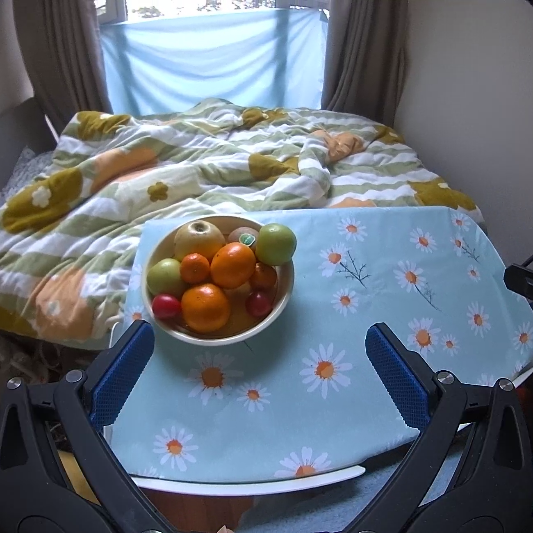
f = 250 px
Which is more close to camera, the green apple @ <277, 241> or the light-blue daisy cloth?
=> The light-blue daisy cloth
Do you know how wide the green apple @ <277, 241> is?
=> ~1.9 inches
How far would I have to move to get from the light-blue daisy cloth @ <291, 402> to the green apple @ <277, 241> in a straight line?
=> ~7.5 inches
